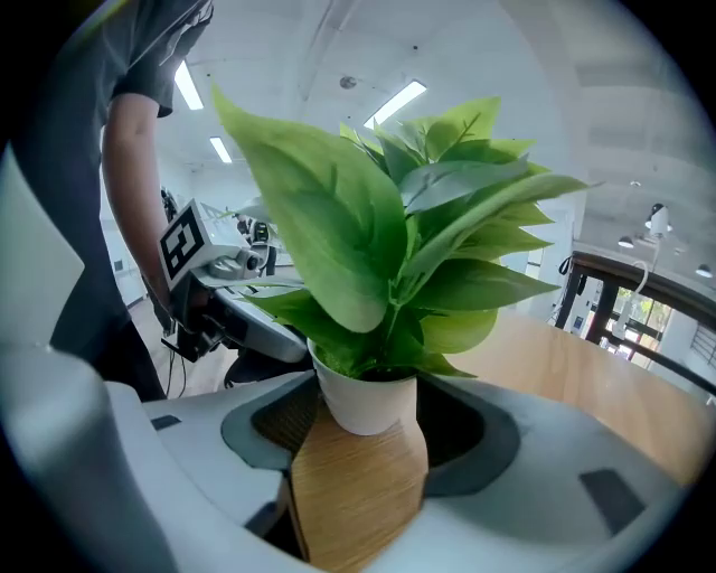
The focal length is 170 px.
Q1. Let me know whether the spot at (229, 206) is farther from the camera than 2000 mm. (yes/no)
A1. yes

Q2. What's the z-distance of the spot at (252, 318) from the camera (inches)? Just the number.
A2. 5.9

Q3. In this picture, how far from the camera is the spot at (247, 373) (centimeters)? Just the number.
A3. 15.5

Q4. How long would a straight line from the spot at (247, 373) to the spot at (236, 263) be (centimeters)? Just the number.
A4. 13.7

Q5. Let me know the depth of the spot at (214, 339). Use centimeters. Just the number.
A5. 16.4

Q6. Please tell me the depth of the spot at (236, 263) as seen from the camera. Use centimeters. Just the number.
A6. 19.0

